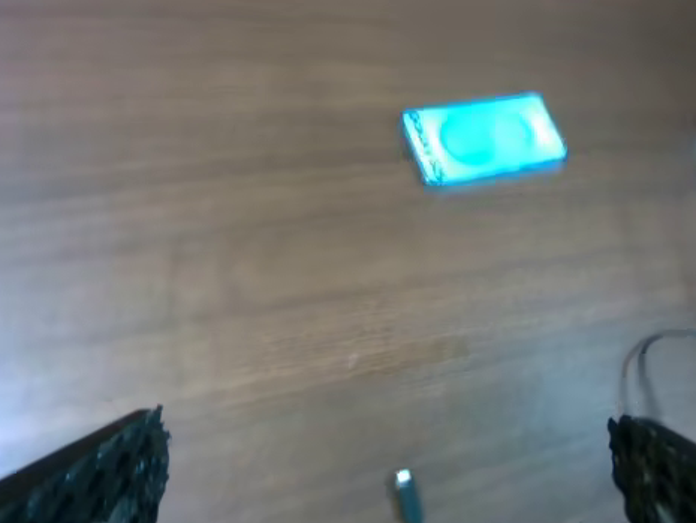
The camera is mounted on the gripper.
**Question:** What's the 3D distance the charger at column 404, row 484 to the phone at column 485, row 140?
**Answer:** 27.1 cm

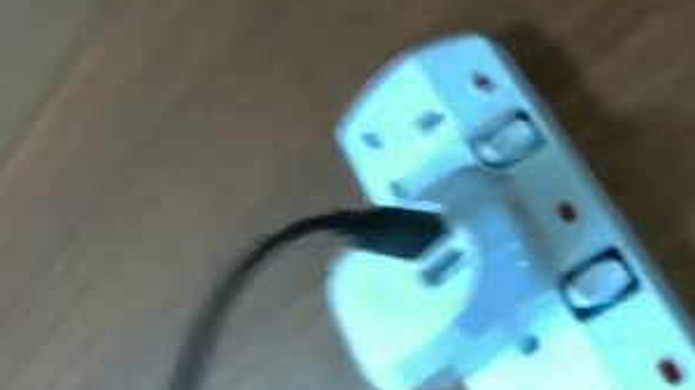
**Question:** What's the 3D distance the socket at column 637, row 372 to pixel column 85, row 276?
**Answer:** 32.8 cm

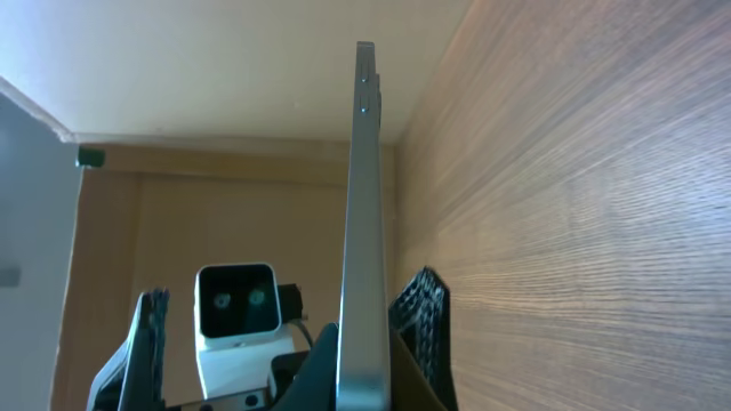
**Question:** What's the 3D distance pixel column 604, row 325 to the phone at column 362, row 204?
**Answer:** 23.5 cm

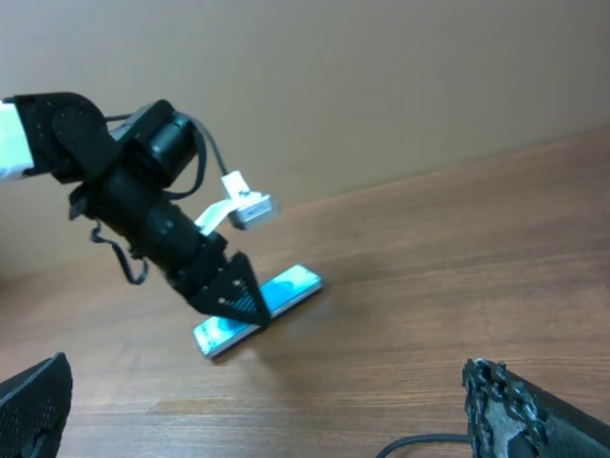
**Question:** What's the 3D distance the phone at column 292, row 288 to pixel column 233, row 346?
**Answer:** 8.6 cm

